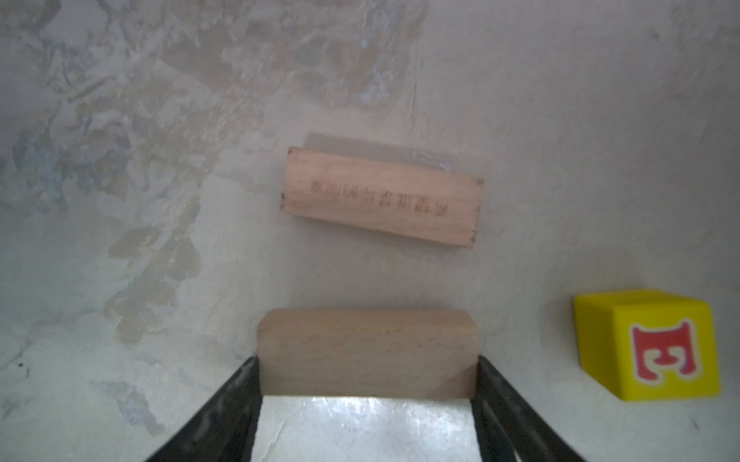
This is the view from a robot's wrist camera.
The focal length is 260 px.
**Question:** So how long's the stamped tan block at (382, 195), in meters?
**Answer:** Roughly 0.074 m.

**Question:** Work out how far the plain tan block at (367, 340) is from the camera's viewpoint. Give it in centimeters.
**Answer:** It's about 8.8 cm away.

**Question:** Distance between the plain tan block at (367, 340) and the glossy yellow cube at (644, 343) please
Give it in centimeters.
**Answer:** I get 8.9 cm.

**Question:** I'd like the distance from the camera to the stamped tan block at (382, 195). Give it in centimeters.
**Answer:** I'd estimate 9.8 cm.

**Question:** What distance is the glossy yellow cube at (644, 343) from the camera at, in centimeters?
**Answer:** The camera is 8.3 cm from the glossy yellow cube at (644, 343).

